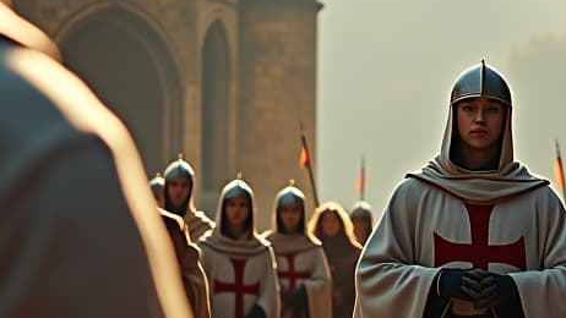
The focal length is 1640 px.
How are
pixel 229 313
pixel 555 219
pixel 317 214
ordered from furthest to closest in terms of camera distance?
pixel 317 214 → pixel 229 313 → pixel 555 219

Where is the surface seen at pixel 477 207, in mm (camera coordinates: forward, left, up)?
(6851, -814, -203)

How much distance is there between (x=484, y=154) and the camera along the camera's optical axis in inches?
280

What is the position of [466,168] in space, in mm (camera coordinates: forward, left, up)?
(7087, -793, -39)

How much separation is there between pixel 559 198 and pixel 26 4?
30.4 m

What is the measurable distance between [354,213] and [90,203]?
17586mm

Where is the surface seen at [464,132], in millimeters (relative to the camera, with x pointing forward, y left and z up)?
(7107, -790, 115)

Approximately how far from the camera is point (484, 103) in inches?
280

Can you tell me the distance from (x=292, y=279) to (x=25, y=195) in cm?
1362

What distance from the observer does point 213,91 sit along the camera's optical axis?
1515 inches

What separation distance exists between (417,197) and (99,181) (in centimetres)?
535

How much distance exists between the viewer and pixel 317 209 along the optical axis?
57.1 ft

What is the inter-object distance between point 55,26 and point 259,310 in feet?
77.8

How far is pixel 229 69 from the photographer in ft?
126

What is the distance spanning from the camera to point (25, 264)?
157 cm

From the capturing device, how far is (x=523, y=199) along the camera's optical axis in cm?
689

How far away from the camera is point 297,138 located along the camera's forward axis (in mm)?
39915

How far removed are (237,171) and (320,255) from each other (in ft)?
76.0

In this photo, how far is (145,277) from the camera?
5.47ft

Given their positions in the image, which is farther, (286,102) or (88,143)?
(286,102)

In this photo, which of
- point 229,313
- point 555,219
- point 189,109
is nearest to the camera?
point 555,219

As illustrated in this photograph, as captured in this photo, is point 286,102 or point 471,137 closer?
point 471,137

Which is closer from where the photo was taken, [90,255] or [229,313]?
[90,255]
